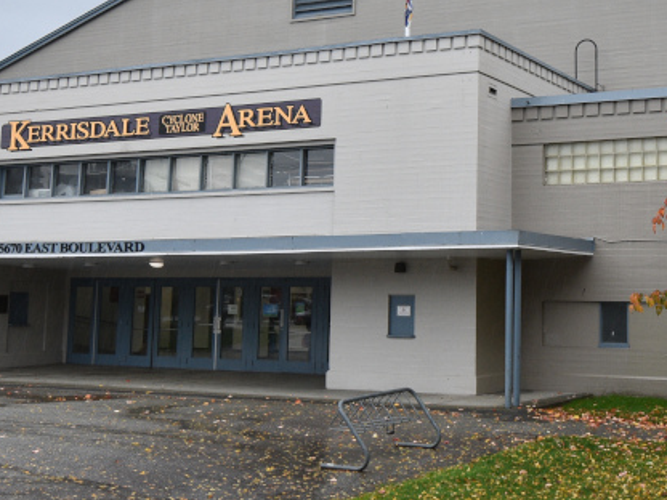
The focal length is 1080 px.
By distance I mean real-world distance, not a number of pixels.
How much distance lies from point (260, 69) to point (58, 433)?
8894 mm

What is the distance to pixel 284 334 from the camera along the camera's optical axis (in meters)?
24.1

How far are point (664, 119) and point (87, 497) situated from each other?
12.3 m

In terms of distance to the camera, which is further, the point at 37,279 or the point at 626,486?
the point at 37,279

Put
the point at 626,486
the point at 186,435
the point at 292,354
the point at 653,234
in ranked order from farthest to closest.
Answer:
the point at 292,354, the point at 653,234, the point at 186,435, the point at 626,486

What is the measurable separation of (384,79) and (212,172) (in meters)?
4.40

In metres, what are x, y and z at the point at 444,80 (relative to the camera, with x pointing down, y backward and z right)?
(-3.10, -19.60, 2.04)

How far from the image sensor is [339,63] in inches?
824

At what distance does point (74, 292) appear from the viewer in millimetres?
27754

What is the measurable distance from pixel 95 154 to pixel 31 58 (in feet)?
29.7

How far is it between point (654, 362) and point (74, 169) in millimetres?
13155

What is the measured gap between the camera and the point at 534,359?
20255 mm

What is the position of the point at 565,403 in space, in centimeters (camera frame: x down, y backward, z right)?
(262, -1856, 399)

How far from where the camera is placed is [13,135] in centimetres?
2500

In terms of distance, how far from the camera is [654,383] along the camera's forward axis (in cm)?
1901

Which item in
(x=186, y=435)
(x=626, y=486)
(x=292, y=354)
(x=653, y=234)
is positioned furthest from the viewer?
(x=292, y=354)

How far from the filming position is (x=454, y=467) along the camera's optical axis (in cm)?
1258

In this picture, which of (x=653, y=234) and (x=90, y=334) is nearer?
(x=653, y=234)

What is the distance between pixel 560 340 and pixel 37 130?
40.6 feet

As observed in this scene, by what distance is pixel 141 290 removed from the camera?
2634 centimetres

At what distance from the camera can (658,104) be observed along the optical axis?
63.0ft

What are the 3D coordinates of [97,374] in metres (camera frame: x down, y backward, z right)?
(2.65, -24.91, -5.07)
